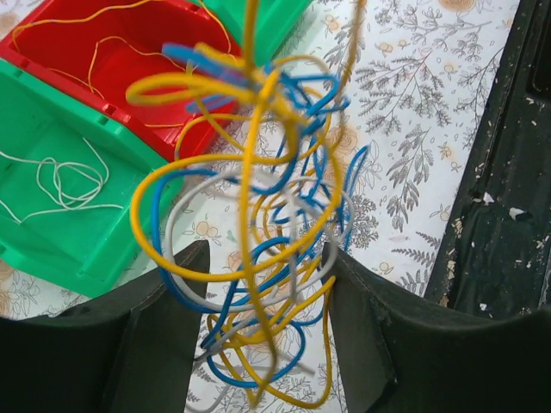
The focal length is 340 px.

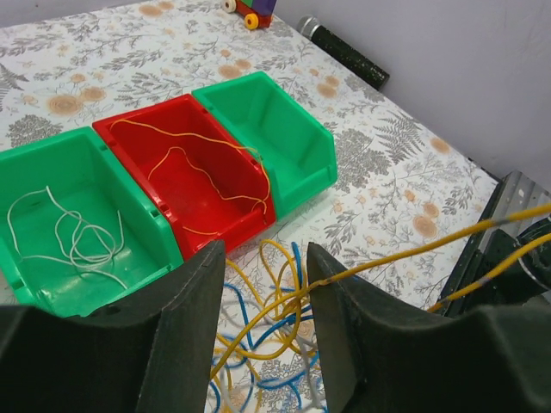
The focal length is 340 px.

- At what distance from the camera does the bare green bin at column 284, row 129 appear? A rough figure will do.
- 477 mm.
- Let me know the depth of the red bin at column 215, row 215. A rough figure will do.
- 408 mm.
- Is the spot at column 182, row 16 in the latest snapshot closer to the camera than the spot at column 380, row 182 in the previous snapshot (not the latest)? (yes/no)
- No.
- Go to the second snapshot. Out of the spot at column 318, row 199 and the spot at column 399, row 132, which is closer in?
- The spot at column 318, row 199.
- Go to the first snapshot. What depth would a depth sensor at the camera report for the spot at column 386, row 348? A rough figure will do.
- 71 mm.
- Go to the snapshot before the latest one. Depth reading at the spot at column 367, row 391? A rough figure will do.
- 83 mm.
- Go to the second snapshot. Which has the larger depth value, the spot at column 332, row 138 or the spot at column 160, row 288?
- The spot at column 332, row 138.
